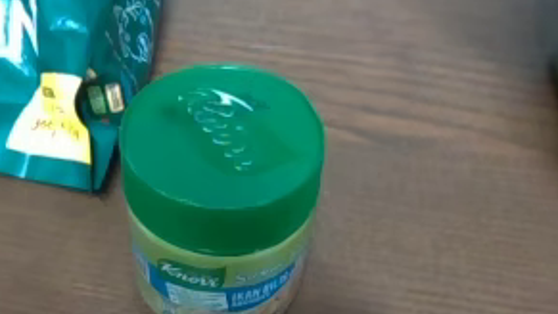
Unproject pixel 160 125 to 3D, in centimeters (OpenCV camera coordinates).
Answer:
(-3.8, -1.0, 19.7)

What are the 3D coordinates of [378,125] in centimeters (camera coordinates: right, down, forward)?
(4.9, -1.6, 33.0)

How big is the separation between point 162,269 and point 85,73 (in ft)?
0.32

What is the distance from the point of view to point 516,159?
0.32 meters

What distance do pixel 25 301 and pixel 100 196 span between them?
0.198 ft

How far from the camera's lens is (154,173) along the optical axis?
0.18 m

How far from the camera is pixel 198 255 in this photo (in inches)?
7.59

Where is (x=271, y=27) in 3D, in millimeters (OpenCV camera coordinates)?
(-6, -78, 379)

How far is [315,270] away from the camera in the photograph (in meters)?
0.27

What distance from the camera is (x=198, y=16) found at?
383 millimetres

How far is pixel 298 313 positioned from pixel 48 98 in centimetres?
14.0

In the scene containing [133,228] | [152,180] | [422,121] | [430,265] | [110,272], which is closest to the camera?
[152,180]

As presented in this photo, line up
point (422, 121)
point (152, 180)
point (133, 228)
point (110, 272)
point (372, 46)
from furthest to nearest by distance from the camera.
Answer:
point (372, 46) > point (422, 121) > point (110, 272) > point (133, 228) > point (152, 180)

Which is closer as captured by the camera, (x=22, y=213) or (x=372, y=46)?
(x=22, y=213)

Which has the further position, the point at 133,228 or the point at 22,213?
the point at 22,213

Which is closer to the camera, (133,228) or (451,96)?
(133,228)

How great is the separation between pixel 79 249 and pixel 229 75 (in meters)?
0.11

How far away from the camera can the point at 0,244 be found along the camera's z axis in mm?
255

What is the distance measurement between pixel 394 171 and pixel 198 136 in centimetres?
13.9

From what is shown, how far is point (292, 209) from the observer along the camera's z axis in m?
0.19

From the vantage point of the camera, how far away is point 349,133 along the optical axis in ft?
1.06

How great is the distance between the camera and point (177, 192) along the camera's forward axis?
0.590ft

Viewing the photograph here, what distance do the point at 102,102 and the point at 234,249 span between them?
0.382ft
